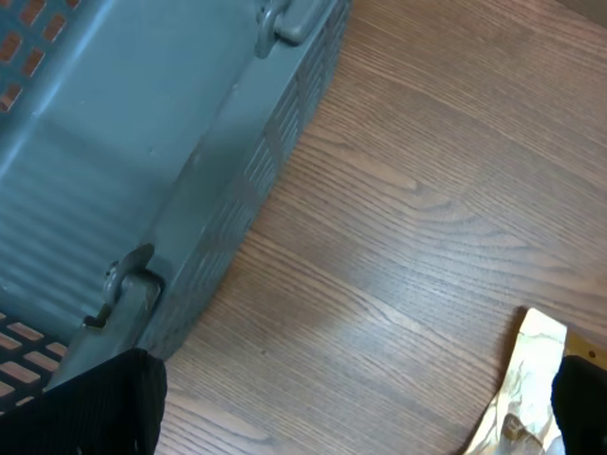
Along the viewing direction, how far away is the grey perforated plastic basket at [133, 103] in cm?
40.0 cm

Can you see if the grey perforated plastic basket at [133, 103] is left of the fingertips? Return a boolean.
true

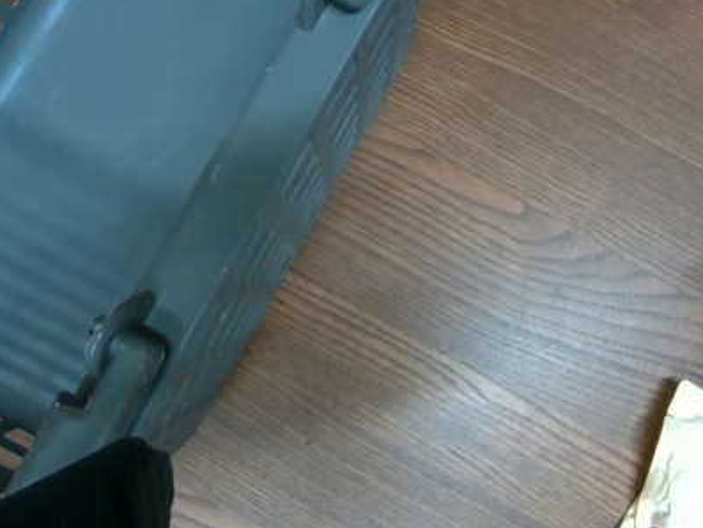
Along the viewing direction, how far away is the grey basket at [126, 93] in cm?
40.0 cm

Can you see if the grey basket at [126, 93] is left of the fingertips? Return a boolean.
true

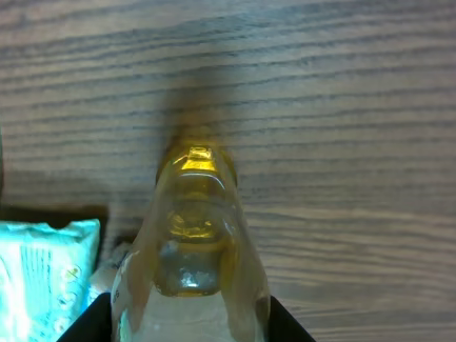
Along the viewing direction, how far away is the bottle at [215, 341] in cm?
7.7 cm

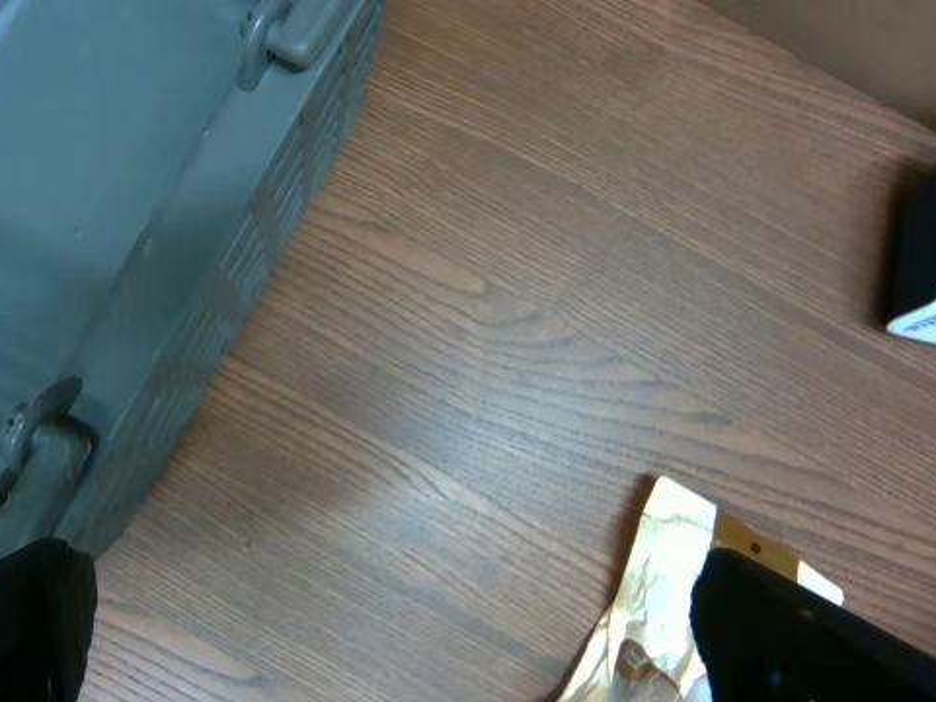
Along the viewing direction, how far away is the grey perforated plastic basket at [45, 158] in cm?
40.1 cm

